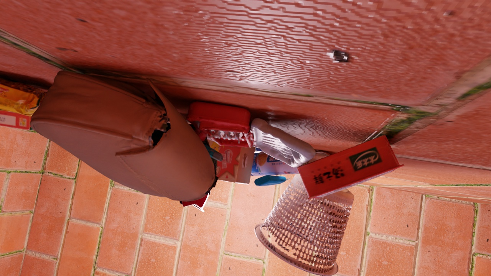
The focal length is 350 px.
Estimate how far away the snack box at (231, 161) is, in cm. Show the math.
Opposite edges: (208, 141), (254, 149)
True size ≈ 10.2 cm
Apparent size = √((254 − 208)² + (149 − 141)²) = 47 px
Distance from the camera = focal length × true size / apparent size = 350 × 10.2 / 47 = 76.0 cm
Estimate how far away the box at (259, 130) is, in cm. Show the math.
Opposite edges: (187, 113), (315, 151)
True size ≈ 18.1 cm
Apparent size = √((315 − 187)² + (151 − 113)²) = 134 px
Distance from the camera = focal length × true size / apparent size = 350 × 18.1 / 134 = 47.3 cm
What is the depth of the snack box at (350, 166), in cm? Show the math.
Opposite edges: (303, 184), (393, 150)
True size ≈ 12.3 cm
Apparent size = √((393 − 303)² + (184 − 150)²) = 96 px
Distance from the camera = focal length × true size / apparent size = 350 × 12.3 / 96 = 44.8 cm
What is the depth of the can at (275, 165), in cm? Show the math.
Opposite edges: (251, 172), (297, 170)
True size ≈ 10.3 cm
Apparent size = √((297 − 251)² + (172 − 170)²) = 46 px
Distance from the camera = focal length × true size / apparent size = 350 × 10.3 / 46 = 78.4 cm
